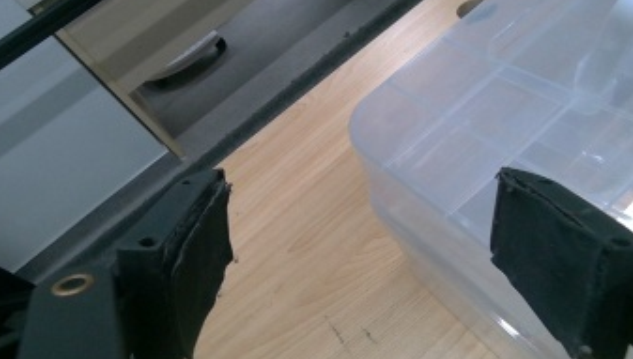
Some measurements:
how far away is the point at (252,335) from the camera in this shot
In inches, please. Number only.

14.8

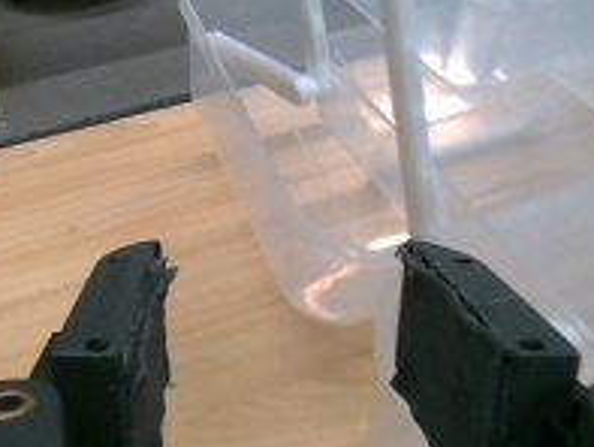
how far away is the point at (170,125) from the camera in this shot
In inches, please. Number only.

17.5

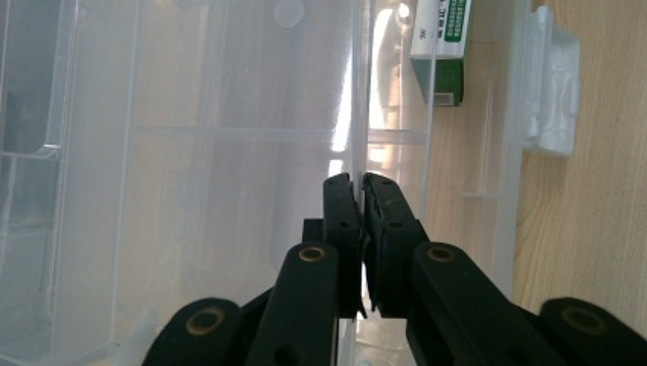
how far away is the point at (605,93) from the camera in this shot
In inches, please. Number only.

8.8

